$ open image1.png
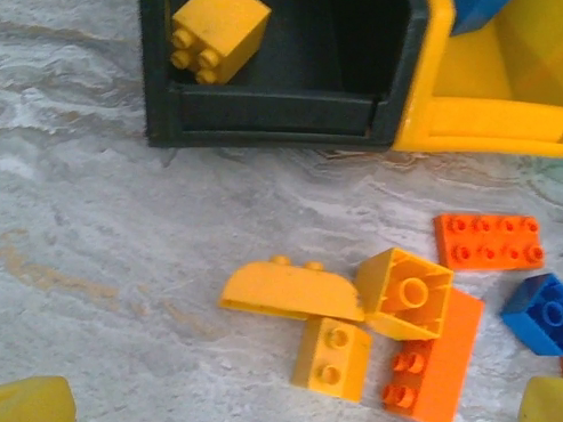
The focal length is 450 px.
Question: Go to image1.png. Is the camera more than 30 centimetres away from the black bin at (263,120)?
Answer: no

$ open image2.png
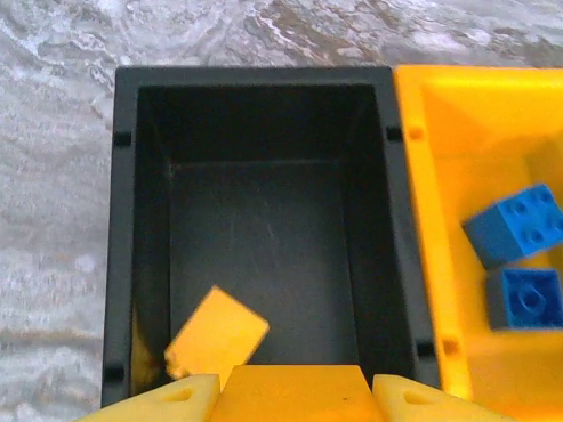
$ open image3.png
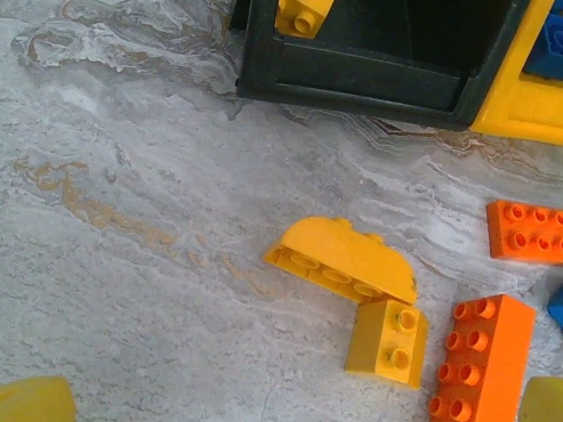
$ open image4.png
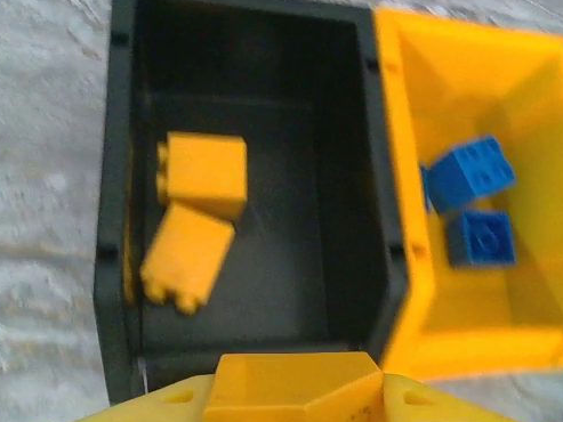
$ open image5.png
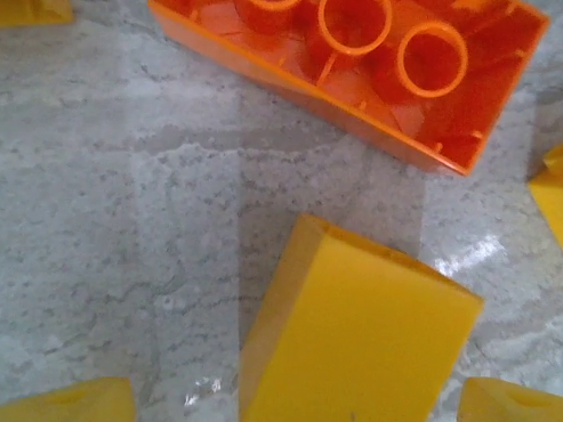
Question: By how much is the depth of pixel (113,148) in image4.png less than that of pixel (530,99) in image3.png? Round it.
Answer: 6 centimetres

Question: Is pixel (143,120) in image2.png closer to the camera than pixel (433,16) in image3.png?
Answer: yes

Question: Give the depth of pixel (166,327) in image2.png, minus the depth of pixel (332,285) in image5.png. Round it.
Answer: 15 centimetres

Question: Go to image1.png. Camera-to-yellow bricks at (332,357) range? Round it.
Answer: approximately 19 centimetres

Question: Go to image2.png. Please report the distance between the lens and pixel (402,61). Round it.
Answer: approximately 30 centimetres

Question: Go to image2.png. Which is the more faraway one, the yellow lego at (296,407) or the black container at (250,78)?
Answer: the black container

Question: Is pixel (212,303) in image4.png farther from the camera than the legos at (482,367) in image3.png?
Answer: yes

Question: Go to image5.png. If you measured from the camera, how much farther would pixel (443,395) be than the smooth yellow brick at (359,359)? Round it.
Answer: approximately 4 centimetres

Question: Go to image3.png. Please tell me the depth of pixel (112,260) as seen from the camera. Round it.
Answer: approximately 19 centimetres

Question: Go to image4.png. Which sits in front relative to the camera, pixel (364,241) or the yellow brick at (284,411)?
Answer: the yellow brick at (284,411)

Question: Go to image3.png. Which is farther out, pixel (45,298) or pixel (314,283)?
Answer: pixel (314,283)

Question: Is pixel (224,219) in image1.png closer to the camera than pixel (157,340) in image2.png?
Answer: no

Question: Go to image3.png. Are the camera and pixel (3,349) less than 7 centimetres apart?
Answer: no

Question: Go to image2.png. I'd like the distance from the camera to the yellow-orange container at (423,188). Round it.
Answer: approximately 18 centimetres

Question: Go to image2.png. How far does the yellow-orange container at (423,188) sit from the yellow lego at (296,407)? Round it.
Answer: approximately 13 centimetres

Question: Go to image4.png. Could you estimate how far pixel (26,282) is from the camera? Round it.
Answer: approximately 22 centimetres

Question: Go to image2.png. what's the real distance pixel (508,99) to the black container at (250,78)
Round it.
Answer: approximately 12 centimetres

